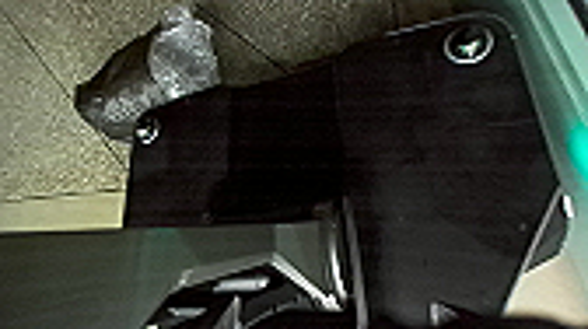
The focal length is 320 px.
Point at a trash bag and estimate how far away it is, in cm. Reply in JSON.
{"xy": [162, 68], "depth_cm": 70.7}
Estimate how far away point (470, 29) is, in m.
0.41
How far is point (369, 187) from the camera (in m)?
0.42
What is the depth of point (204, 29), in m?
0.77
